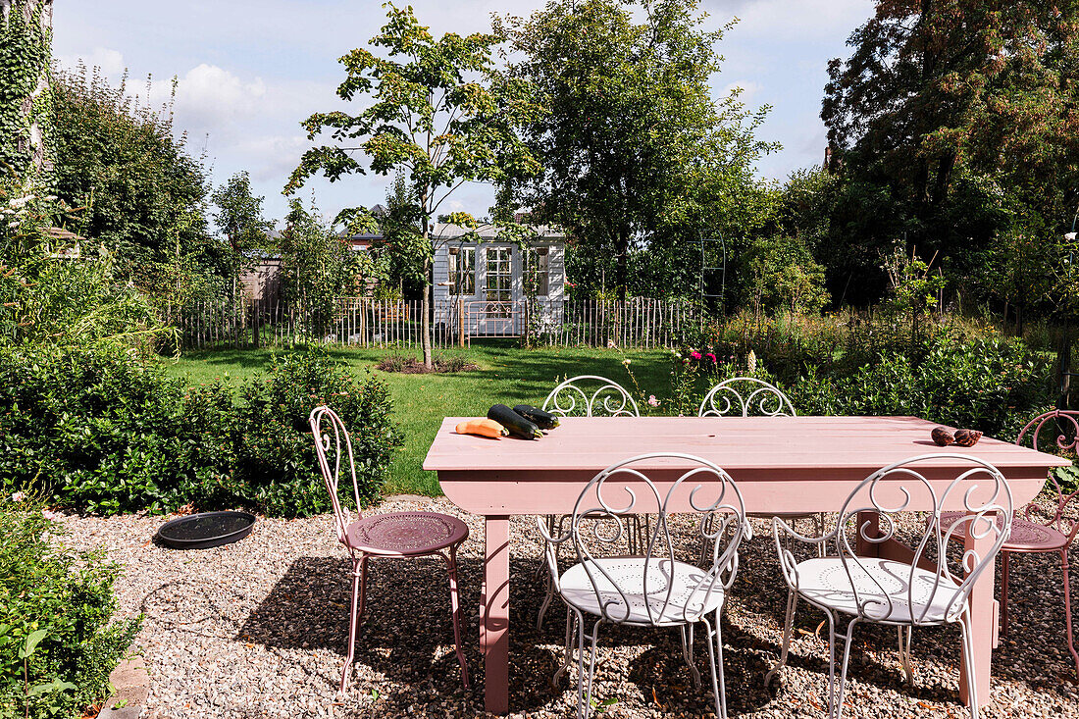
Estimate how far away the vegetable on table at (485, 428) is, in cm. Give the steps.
Edges: (456, 425), (508, 432)
Real size ≈ 23.1 cm
Size in the image = √((508 − 456)² + (432 − 425)²) = 52 px
Focal length ≈ 660 px
Distance = focal length × real size / size in the image = 660 × 23.1 / 52 = 293.2 cm
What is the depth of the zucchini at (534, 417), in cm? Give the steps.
Edges: (513, 407), (559, 425)
Real size ≈ 22.7 cm
Size in the image = √((559 − 513)² + (425 − 407)²) = 49 px
Distance = focal length × real size / size in the image = 660 × 22.7 / 49 = 305.8 cm
